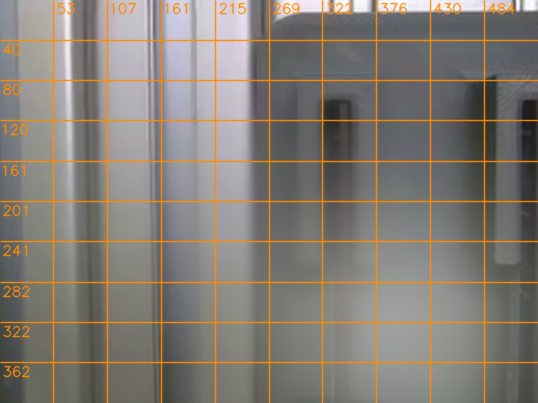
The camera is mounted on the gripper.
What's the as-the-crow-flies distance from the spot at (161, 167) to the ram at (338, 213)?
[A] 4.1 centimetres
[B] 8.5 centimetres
A
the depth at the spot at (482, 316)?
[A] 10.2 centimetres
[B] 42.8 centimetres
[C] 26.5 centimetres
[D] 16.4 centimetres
D
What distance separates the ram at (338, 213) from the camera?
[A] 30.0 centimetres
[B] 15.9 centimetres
B
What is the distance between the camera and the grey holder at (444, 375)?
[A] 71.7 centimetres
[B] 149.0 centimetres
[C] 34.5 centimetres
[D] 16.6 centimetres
D
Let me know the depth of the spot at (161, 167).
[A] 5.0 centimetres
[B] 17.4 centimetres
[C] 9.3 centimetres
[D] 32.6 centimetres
B
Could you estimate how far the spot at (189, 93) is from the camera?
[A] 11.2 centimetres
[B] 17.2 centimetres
B
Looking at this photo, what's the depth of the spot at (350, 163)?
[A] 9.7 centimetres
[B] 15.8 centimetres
B
